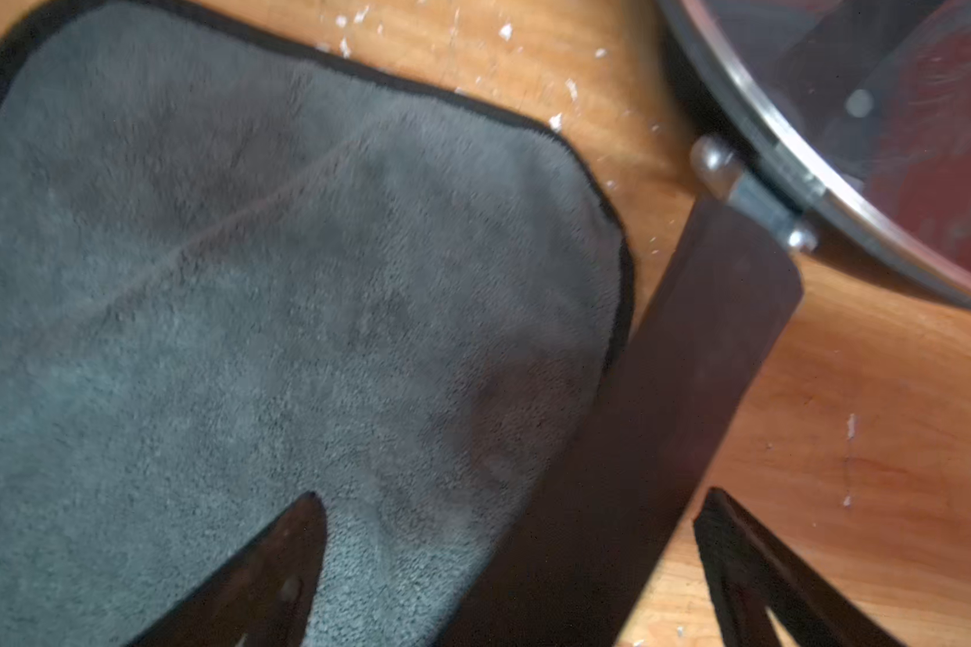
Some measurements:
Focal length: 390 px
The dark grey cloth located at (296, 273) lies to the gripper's left.
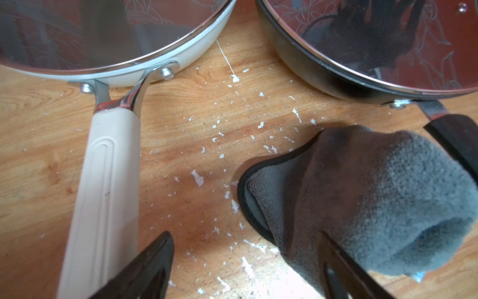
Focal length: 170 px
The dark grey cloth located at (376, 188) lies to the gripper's right.
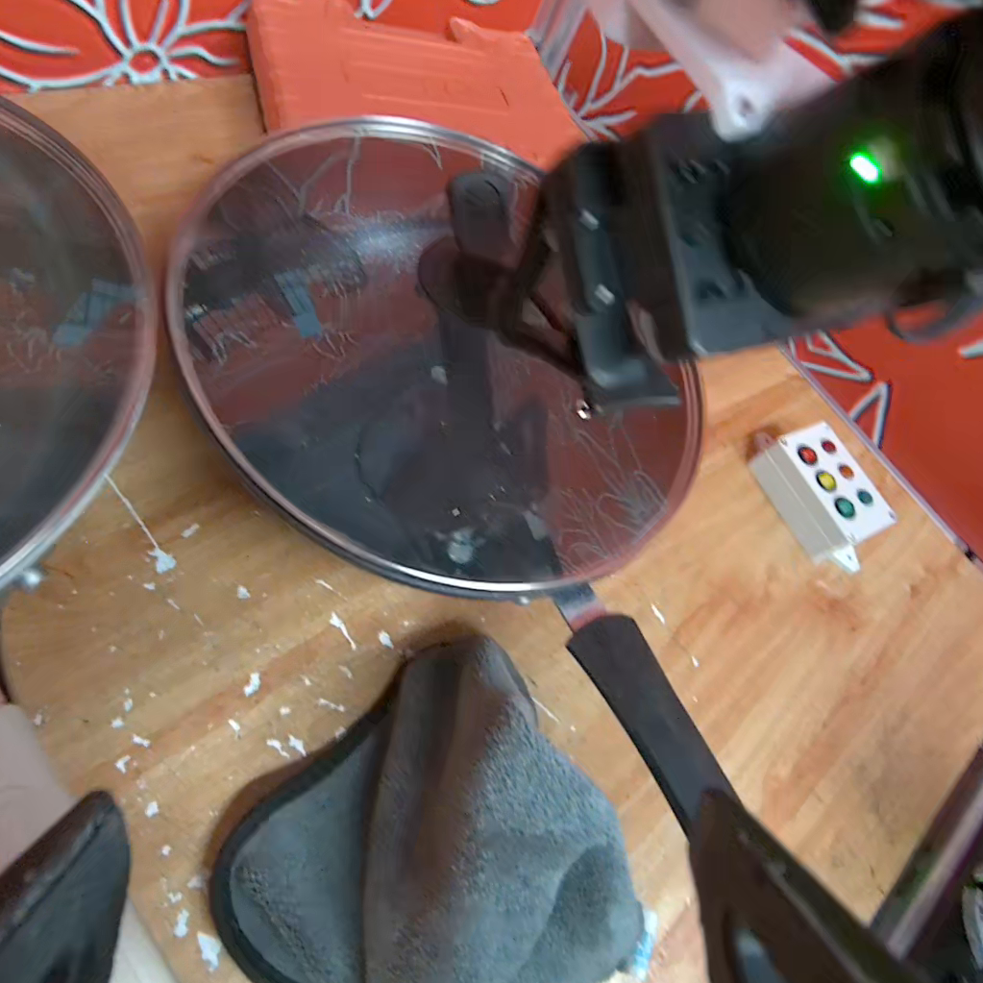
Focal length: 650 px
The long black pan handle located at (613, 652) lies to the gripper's right.
